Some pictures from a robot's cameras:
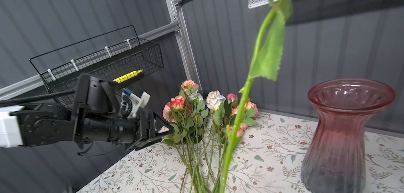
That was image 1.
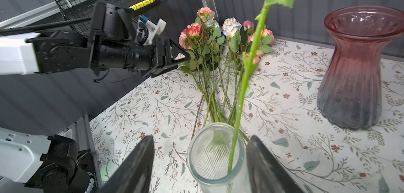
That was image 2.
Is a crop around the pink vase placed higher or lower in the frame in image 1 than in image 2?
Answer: lower
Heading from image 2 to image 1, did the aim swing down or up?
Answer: up
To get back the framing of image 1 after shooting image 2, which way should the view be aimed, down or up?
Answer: up
